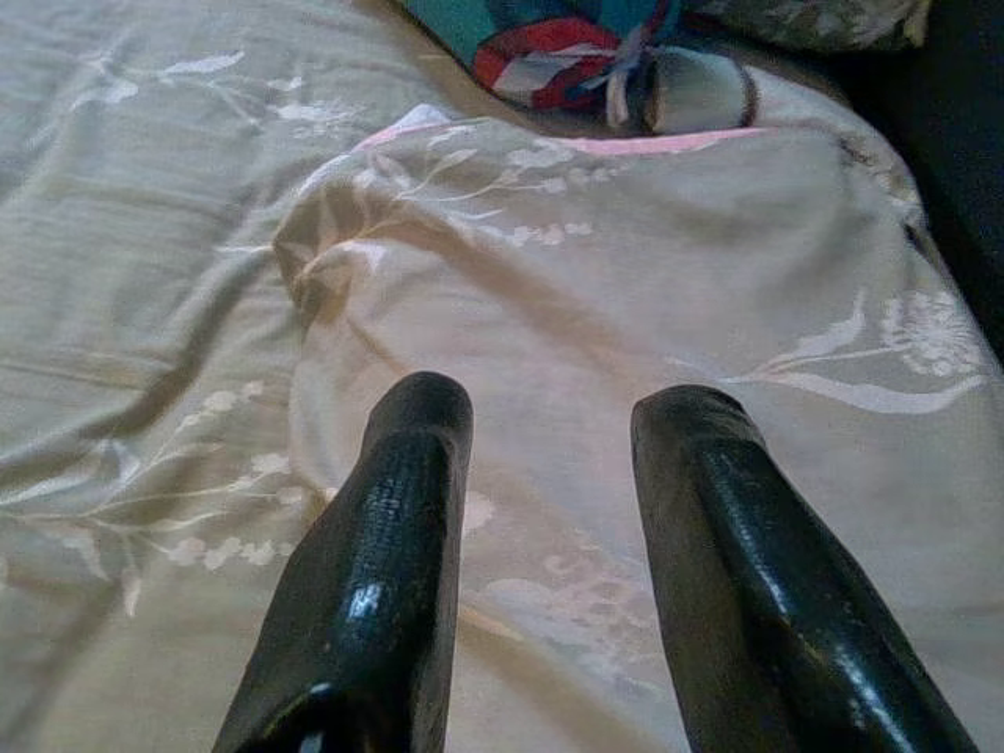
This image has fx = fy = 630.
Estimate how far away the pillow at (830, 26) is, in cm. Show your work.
True size ~ 20.0 cm
Endpoints: (725, 26), (924, 26)
Size in the image = 924 - 725 = 199 px
Depth = focal length * true size / size in the image = 630 * 20.0 / 199 = 63.3 cm
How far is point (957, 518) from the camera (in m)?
0.26
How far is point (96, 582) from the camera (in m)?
0.28
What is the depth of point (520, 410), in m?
0.27
